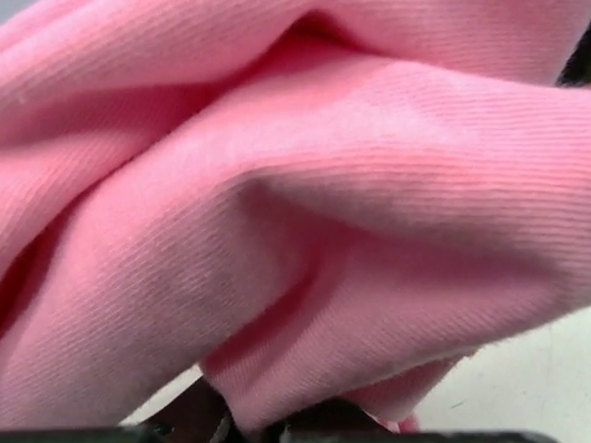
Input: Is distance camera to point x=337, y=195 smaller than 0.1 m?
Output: yes
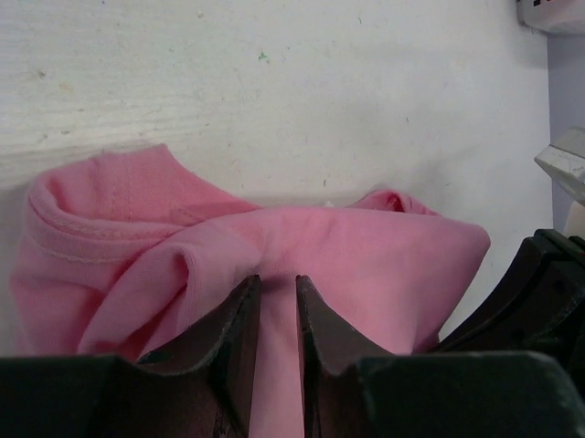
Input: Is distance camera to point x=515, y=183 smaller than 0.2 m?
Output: no
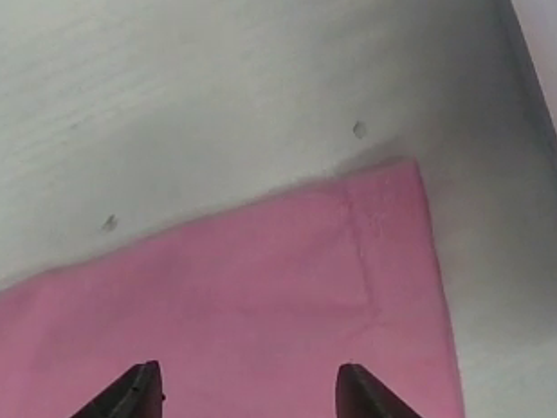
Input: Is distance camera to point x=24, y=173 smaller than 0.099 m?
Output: no
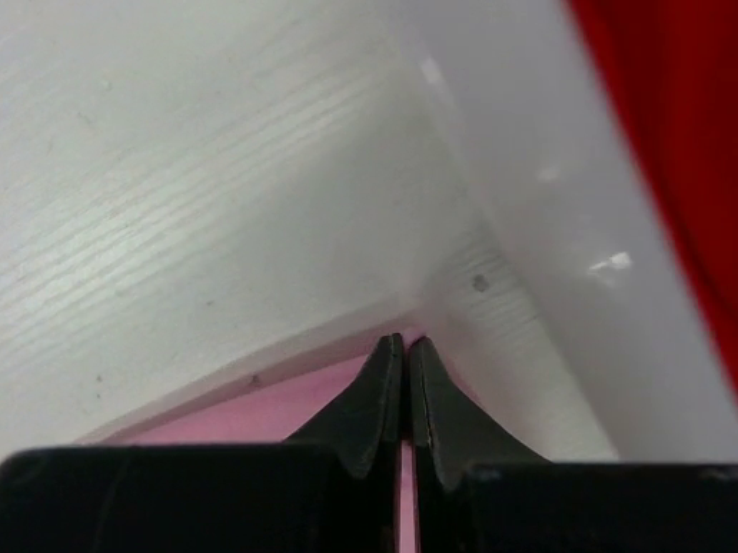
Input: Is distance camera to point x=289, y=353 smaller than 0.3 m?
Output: yes
